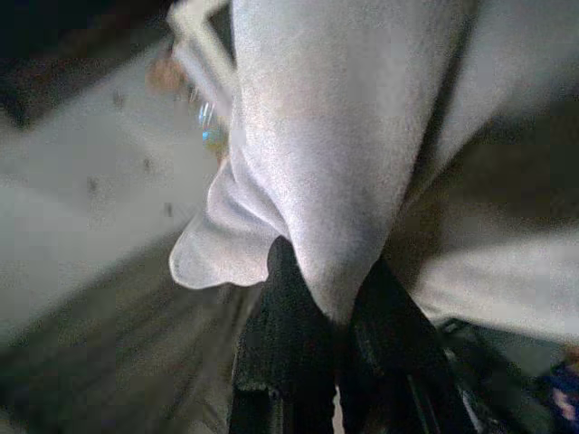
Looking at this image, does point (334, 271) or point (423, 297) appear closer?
point (334, 271)

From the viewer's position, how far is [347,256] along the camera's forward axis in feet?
0.215

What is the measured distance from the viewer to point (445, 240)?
92mm

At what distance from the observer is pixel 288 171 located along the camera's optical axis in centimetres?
6.6

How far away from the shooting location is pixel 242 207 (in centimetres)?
11.8

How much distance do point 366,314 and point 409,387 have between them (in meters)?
0.013

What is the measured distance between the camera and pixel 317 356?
0.062m

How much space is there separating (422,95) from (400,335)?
4.0 cm

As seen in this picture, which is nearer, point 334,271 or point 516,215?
point 334,271

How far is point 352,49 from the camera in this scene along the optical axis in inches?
2.37

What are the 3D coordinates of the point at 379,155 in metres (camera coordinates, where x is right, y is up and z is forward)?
(0.014, 0.010, 0.061)

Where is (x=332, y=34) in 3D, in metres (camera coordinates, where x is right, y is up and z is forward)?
(0.006, 0.031, 0.061)

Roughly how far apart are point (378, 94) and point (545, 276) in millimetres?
66

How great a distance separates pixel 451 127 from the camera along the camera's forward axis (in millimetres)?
65

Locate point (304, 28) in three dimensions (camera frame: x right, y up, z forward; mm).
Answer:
(2, 32, 62)

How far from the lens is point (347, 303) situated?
0.221 ft

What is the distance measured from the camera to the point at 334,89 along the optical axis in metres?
0.061

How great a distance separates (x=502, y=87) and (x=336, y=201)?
0.118ft

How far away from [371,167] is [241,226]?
70 millimetres
